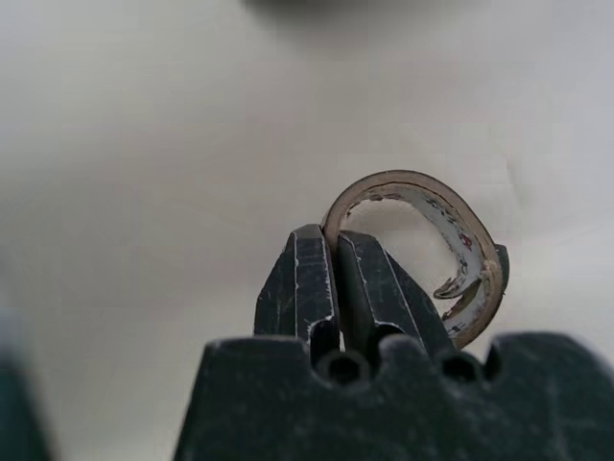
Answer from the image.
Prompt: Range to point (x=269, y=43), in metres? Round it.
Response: 0.13 m.

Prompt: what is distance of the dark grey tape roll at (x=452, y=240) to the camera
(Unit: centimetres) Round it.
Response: 12 cm.

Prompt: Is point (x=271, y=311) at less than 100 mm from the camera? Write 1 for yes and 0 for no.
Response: 1

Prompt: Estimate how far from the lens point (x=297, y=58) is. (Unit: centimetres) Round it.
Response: 13 cm.

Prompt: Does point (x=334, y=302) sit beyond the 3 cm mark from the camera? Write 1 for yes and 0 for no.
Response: 1

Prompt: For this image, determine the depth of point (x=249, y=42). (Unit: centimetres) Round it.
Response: 13 cm.

